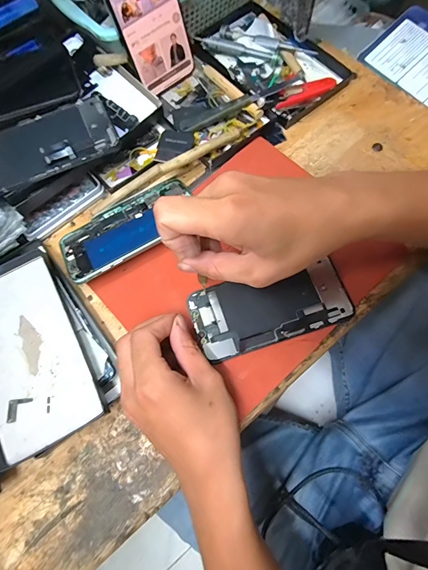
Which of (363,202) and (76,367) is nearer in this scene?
(363,202)

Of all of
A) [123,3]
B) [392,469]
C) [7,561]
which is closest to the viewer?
[7,561]

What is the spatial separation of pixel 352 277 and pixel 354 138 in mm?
171

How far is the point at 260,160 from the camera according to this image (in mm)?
380

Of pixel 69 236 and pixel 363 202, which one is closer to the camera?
pixel 363 202

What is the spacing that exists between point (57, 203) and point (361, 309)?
33.1cm

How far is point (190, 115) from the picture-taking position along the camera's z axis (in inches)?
15.62

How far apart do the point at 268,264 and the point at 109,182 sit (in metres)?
0.24

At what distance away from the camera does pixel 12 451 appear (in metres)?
0.28

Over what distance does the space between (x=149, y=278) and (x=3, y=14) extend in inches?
12.89

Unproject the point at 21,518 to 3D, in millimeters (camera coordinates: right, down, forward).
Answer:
(-163, 197, 276)

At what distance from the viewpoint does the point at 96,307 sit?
338 mm

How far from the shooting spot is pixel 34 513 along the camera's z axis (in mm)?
278

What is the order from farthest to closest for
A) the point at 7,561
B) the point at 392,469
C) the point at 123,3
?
the point at 392,469 → the point at 123,3 → the point at 7,561

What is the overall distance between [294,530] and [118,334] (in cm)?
31.8

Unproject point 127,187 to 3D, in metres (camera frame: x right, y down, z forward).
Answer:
(-0.096, -0.107, 0.368)

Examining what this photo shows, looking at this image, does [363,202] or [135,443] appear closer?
[363,202]

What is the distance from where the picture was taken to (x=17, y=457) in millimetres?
275

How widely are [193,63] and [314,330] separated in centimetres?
35.2

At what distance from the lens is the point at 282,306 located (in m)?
0.32

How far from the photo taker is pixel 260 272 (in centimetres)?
23.7

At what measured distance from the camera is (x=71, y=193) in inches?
14.19

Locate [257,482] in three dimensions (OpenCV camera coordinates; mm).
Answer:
(54, 251, 428)
